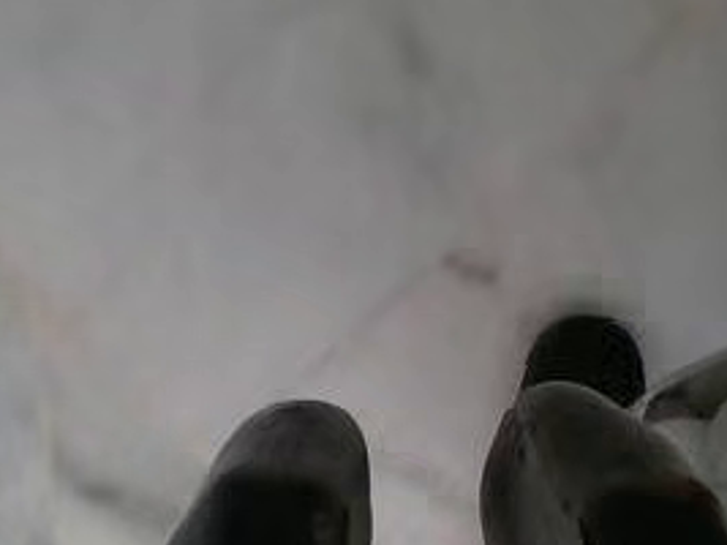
Prompt: Looking at this photo, what's the depth of point [25, 123]?
Response: 67.8 cm

Prompt: What's the distance from my viewpoint to point [162, 80]?
Response: 67.1 cm

Prompt: camera to point [284, 241] distance pls
Response: 66.4 cm

Prompt: Could you work out the distance between point [25, 123] and point [624, 61]?
Response: 35.7 cm

